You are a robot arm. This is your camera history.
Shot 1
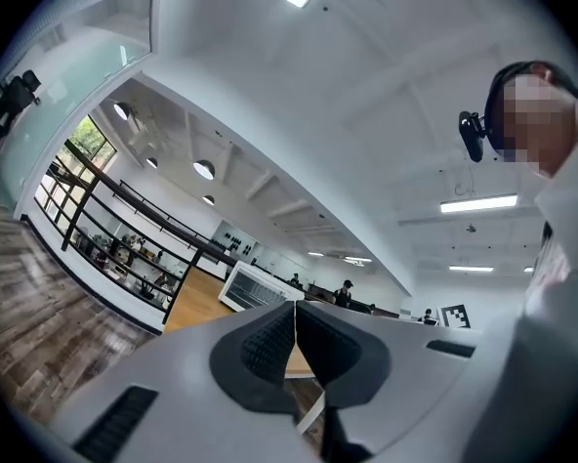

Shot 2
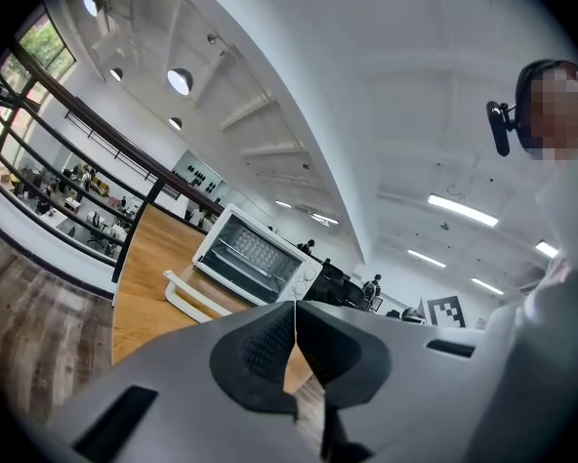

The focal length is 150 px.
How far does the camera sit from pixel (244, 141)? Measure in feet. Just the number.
16
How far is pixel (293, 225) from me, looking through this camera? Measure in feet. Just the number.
22
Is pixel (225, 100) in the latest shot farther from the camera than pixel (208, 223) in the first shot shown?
no
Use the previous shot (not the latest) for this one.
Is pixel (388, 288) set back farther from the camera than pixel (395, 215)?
yes
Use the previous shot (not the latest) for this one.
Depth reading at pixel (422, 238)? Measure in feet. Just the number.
11
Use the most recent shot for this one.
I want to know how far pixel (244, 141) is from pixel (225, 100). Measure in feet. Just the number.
6
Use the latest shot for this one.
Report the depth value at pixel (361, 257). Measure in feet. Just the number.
15
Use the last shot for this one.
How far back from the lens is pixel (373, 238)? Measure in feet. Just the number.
15
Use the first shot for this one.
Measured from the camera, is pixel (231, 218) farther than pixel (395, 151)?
yes
